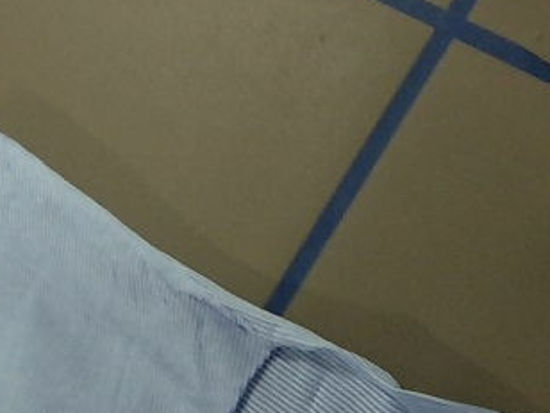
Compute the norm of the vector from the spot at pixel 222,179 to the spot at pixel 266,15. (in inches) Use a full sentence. Measured in 3D, the distance from the spot at pixel 222,179 to the spot at pixel 266,15 is 3.5 inches.
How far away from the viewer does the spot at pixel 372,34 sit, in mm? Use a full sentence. The distance from the camera to the spot at pixel 372,34 is 398 millimeters.
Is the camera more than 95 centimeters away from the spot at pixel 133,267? No.
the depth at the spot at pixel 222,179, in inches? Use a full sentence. The spot at pixel 222,179 is at a depth of 16.2 inches.
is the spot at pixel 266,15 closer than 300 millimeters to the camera No.
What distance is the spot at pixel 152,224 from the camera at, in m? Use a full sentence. The camera is separated from the spot at pixel 152,224 by 0.421 meters.
